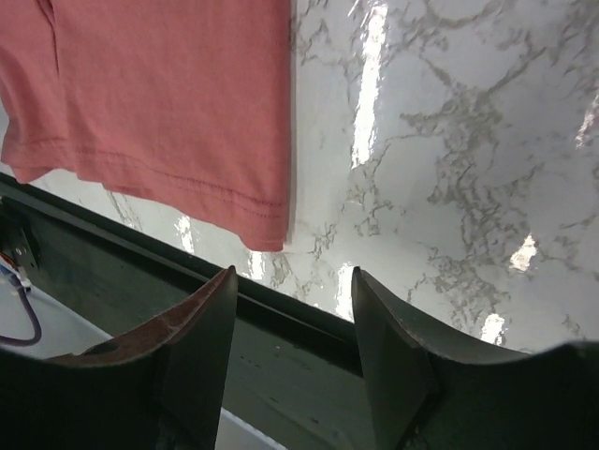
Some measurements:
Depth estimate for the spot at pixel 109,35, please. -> 19.1 centimeters
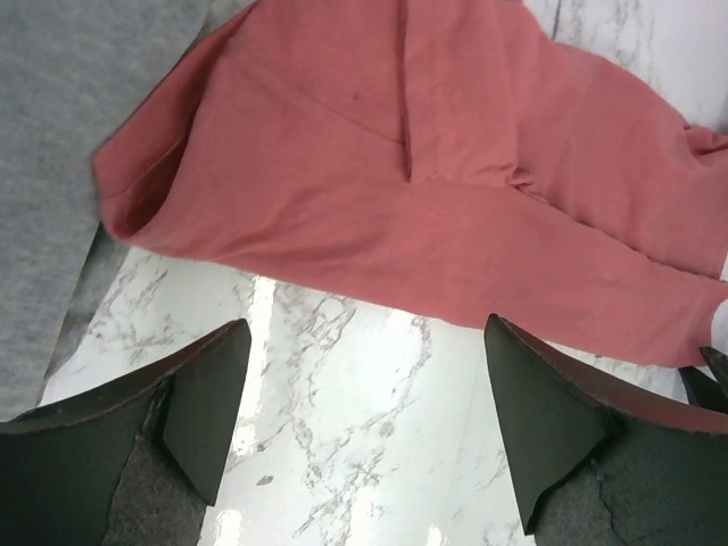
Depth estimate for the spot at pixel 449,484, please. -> 37.8 centimeters
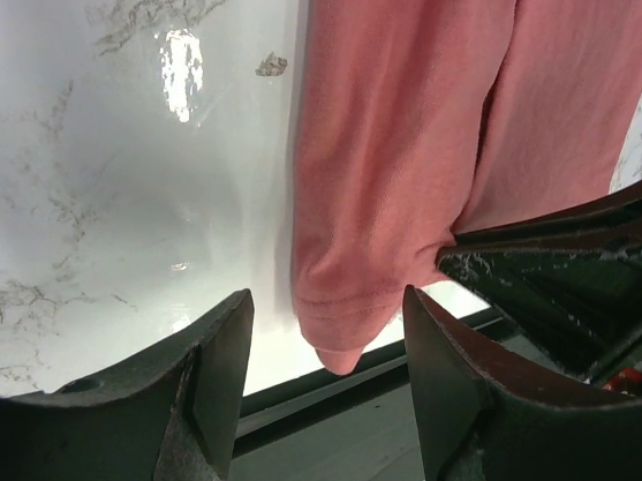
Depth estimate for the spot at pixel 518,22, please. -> 18.7 centimeters
